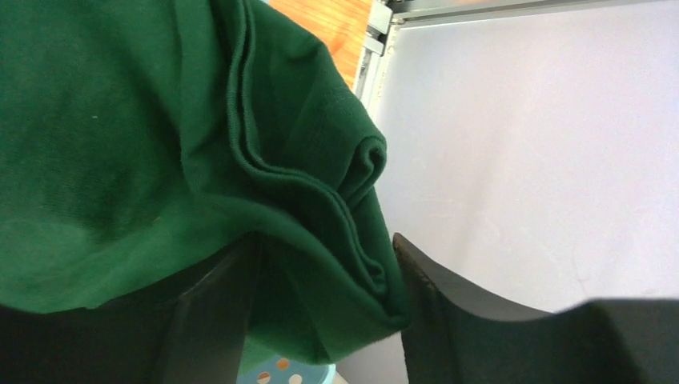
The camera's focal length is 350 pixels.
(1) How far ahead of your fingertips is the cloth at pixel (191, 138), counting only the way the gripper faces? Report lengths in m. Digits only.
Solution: 0.016
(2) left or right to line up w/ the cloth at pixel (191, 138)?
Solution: left
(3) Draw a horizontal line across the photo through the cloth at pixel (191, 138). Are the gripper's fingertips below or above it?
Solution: below
